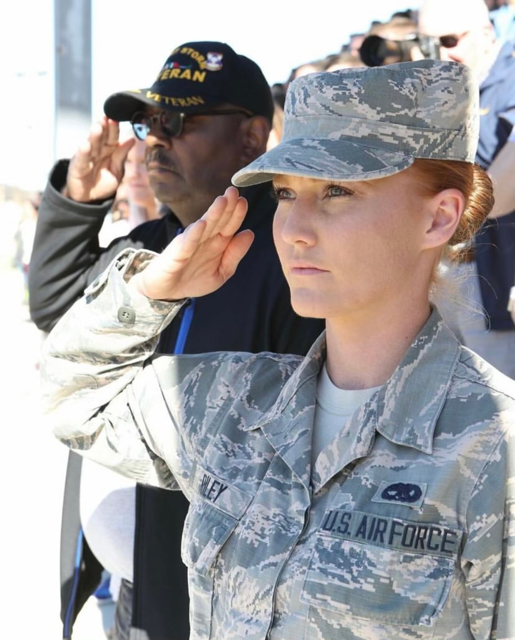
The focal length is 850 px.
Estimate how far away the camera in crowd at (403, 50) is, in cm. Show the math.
Opposite edges: (358, 50), (439, 50)
Physical size: about 31.5 cm
Size in pixels = 439 - 358 = 81 px
Distance = focal length * physical size / size in pixels = 850 * 31.5 / 81 = 330.6 cm
